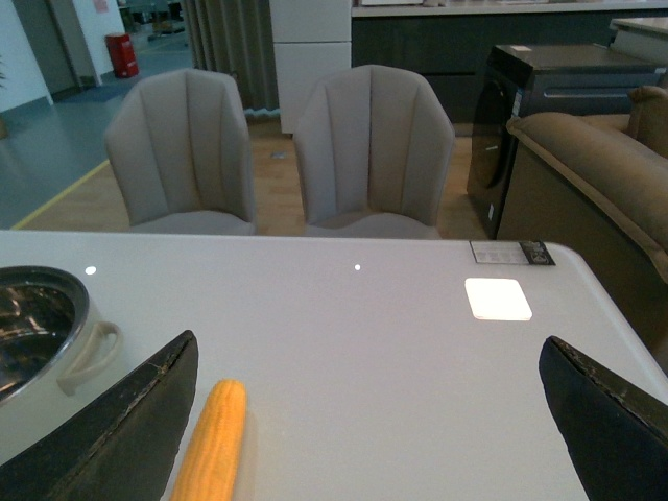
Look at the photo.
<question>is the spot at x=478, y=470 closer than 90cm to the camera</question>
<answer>yes</answer>
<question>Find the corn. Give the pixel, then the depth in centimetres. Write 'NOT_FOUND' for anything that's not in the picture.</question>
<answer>x=212, y=440, 38.7cm</answer>
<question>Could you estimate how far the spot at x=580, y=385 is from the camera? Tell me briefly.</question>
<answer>8.5cm or so.</answer>
